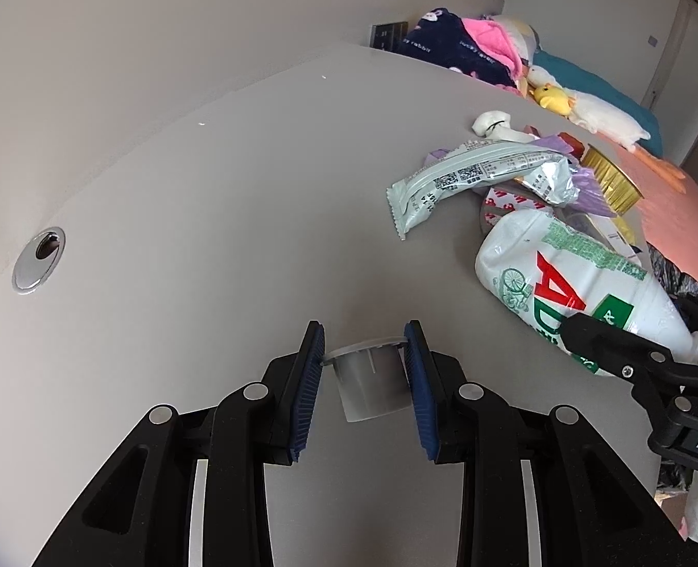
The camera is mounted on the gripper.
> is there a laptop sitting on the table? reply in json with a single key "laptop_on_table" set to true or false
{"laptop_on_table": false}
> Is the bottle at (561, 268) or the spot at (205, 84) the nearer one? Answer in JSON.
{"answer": "bottle at (561, 268)"}
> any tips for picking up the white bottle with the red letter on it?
grip it gently around the middle so it doesn't get squashed or roll away.
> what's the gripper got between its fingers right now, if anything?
a small grey plastic cup
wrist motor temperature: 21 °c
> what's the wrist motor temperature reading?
the wrist motor is reading 21 °c.
